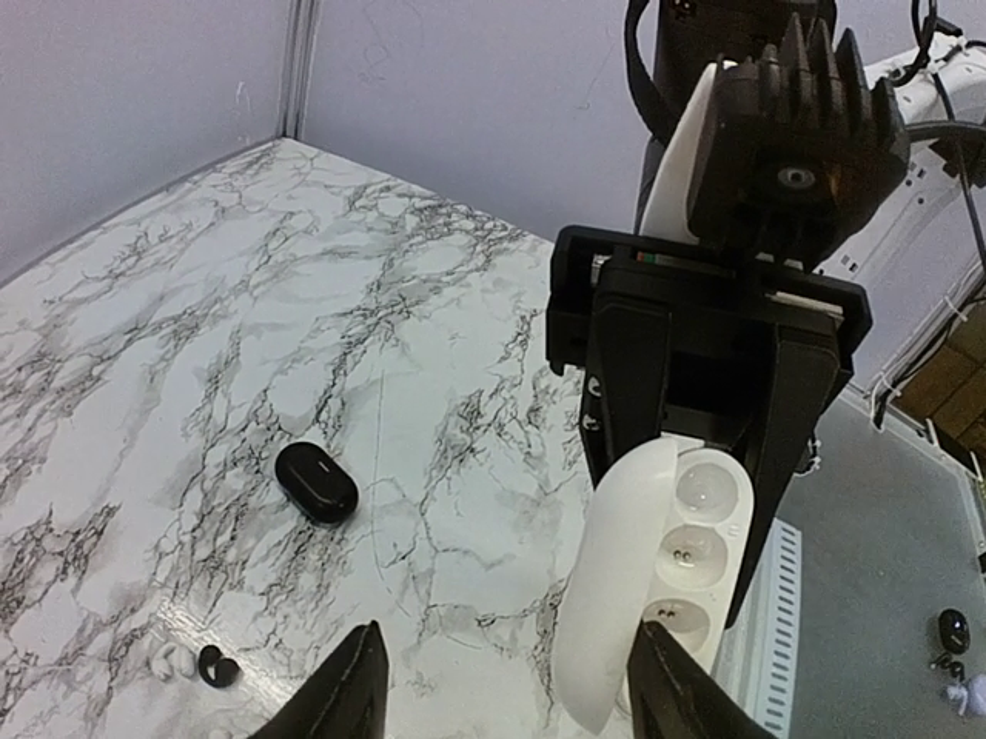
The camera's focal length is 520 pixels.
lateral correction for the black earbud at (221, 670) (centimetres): 16.1 left
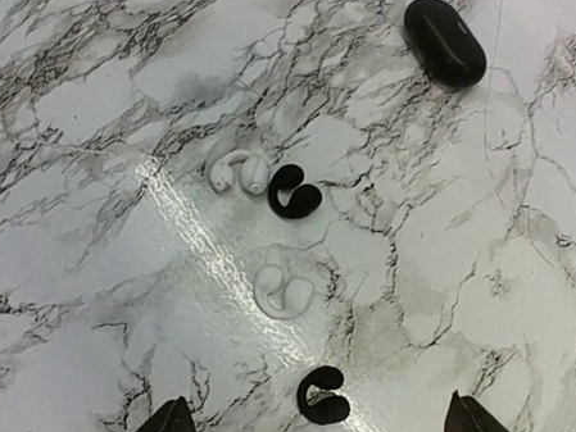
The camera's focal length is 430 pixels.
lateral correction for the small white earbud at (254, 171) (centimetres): 3.1 left
